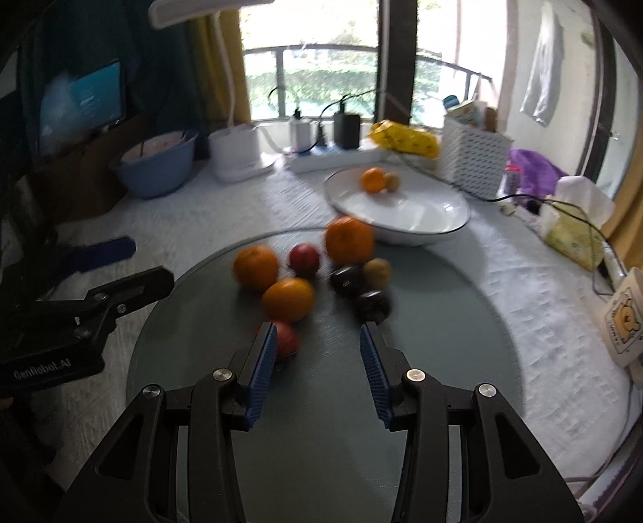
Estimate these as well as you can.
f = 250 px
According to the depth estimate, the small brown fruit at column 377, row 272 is 7.5 in from the camera.
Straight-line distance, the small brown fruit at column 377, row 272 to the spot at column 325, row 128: 13.1 in.
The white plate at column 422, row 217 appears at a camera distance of 10.8 in.
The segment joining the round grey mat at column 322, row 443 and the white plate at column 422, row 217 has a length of 10.1 in.
